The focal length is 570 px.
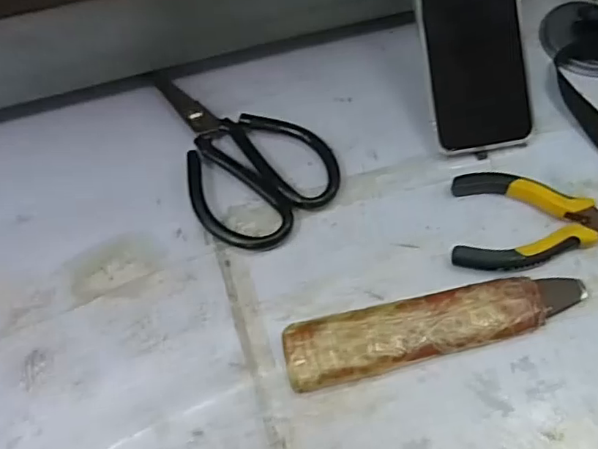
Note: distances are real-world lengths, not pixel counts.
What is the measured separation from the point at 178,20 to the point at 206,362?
0.230 metres

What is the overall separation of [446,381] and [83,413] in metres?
0.211

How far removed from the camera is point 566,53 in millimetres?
435

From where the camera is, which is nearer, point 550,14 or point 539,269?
point 539,269

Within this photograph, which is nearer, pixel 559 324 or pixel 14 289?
pixel 559 324

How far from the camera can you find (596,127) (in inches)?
15.95

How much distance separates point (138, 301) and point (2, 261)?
3.70 inches

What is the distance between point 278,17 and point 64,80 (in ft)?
0.496

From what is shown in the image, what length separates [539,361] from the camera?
0.332 metres

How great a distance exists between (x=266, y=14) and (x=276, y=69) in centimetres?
5.3

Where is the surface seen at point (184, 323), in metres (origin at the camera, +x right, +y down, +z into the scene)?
(-0.069, 0.062, 0.376)

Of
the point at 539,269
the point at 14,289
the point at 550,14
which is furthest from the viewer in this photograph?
the point at 550,14

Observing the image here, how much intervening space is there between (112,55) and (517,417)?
1.164 feet

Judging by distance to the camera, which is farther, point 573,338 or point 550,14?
point 550,14

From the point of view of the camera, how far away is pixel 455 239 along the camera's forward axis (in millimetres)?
379

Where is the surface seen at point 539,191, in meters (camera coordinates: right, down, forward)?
(0.166, -0.023, 0.371)

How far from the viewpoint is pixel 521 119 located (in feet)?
1.306

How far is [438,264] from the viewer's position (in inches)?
14.65

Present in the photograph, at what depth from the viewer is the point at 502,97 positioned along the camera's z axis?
399 mm

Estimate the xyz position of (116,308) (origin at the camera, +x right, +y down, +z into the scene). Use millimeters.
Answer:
(-111, 52, 384)

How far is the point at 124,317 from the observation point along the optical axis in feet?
1.250

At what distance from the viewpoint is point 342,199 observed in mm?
402

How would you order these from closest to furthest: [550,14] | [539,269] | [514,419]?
[514,419]
[539,269]
[550,14]
